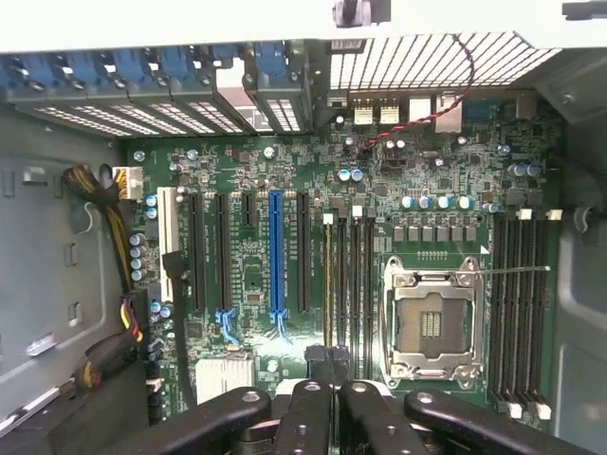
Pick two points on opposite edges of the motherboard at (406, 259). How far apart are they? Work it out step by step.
True size: about 31.8 cm
Opposite edges: (132, 256), (556, 262)
Apparent size = sqrt((556 - 132)^2 + (262 - 256)^2) = 424 px
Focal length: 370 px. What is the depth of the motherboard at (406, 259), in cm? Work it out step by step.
Distance from the camera = focal length * true size / apparent size = 370 * 31.8 / 424 = 27.8 cm
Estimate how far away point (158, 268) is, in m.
0.29
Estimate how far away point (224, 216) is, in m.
0.28
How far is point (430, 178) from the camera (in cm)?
27.4
